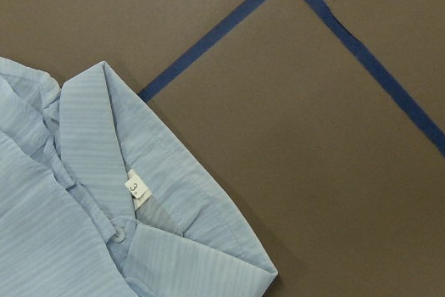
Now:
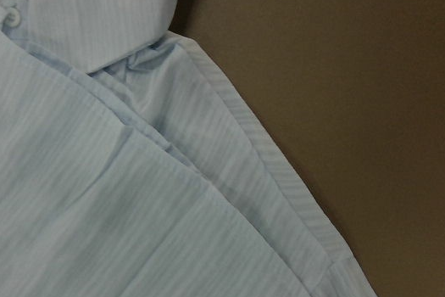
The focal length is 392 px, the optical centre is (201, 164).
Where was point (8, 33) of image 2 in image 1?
[110, 245]
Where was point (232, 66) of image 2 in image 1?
out of view
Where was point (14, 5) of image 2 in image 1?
[123, 227]
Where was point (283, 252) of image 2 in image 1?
out of view
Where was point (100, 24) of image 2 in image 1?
[192, 276]
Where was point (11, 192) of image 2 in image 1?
out of view
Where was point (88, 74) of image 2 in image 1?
out of view
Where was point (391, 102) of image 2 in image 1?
out of view
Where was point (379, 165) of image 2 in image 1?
out of view
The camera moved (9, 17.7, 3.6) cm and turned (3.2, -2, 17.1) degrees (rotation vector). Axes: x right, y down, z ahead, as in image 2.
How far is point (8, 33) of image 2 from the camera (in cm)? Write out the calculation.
Same point in image 1: (110, 245)
Lens distortion: small
With the camera's turn undone = (110, 245) rotated by (-3.2, 2, -17.1) degrees = (154, 289)
Disparity in y = 289 - 33 = 256 px
Pixels from centre = 289 - 164 = 125 px
Depth = (focal length * move down - pixels from centre * move ahead) / disparity = (392 * 17.7 - 125 * 3.6) / 256 = (6938.4 - 450) / 256 = 6488.4 / 256 = 25.3 cm
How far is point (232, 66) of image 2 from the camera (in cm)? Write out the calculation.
Same point in image 1: out of view, so can't triangulate
Estimated depth ≈ 22.0 cm
